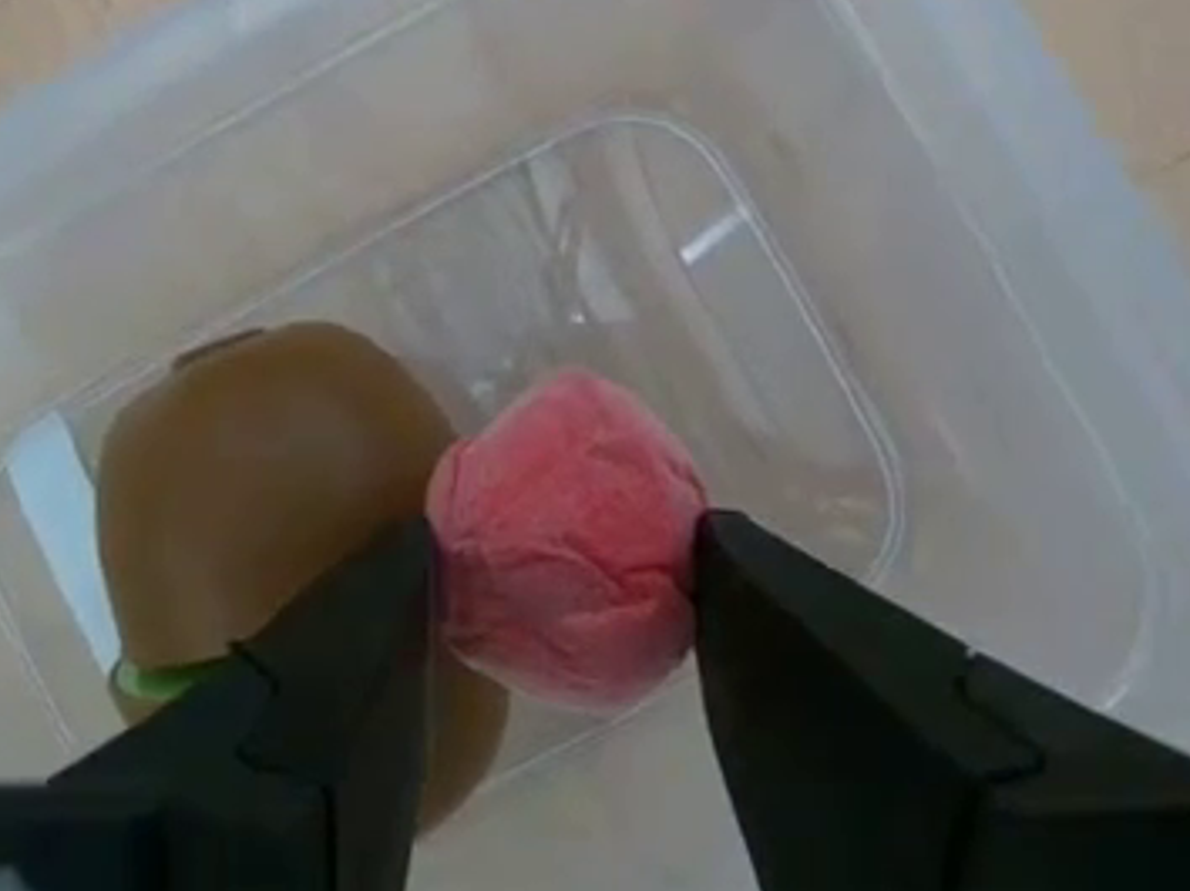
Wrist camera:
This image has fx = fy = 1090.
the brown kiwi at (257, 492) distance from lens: 12 cm
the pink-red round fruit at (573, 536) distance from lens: 10 cm
